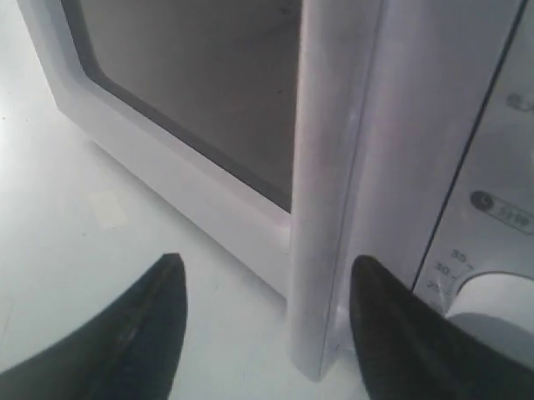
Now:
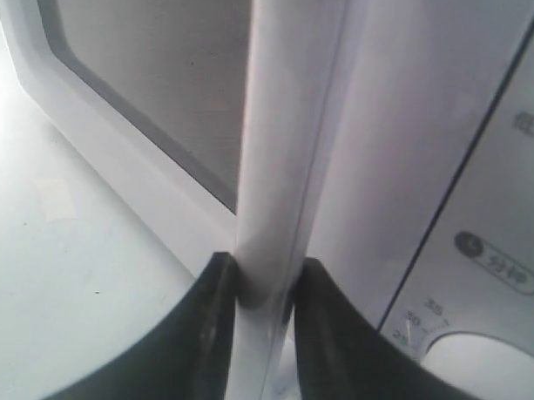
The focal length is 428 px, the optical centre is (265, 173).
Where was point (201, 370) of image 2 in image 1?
on the gripper
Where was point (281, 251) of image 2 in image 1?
moved
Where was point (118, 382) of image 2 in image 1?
on the gripper
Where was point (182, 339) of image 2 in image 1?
on the gripper
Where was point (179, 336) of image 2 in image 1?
on the gripper
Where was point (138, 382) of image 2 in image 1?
on the gripper
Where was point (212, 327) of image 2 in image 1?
on the gripper
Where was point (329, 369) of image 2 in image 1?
on the gripper
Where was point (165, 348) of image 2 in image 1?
on the gripper
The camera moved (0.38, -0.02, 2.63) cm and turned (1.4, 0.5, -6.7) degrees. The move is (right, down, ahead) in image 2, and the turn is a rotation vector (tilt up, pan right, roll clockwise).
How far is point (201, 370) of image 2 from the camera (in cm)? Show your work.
Match in image 1: it moves with the camera, so can't triangulate
Depth ≈ 6.5 cm
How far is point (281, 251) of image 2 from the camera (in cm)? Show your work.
Match in image 1: it moved, so can't triangulate
Depth ≈ 10.6 cm
